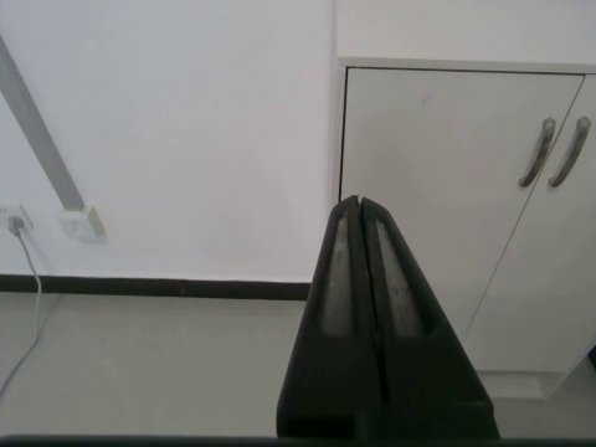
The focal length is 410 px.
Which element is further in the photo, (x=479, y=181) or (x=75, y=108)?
(x=75, y=108)

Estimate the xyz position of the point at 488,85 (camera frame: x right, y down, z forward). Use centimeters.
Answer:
(18.0, -13.1, 37.6)

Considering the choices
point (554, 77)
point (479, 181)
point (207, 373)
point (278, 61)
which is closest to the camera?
point (554, 77)

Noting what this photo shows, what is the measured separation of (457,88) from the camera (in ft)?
1.239

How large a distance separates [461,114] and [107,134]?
61.4 cm

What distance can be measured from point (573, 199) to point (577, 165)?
0.049 m

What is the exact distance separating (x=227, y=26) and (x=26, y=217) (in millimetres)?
620

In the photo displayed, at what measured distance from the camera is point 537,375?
2.729 feet

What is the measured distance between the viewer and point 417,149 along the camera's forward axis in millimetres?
424

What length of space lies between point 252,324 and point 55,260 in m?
0.486

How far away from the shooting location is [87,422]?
84.4 cm

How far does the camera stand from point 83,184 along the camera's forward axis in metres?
0.830

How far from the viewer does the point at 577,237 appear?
50.5cm

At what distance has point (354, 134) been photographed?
41.2 centimetres

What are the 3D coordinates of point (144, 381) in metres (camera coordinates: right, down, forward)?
(-0.329, 0.342, 0.897)

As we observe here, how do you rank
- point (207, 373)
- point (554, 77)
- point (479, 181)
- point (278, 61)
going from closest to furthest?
1. point (554, 77)
2. point (479, 181)
3. point (278, 61)
4. point (207, 373)

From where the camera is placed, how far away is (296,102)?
26.77 inches

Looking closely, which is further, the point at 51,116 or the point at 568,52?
the point at 51,116

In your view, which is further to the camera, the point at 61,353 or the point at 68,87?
the point at 61,353

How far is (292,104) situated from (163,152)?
0.260 m

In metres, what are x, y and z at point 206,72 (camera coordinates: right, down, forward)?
(-0.144, -0.239, 0.661)

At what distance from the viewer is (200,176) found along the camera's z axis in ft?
2.618

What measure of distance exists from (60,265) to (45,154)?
33.8cm
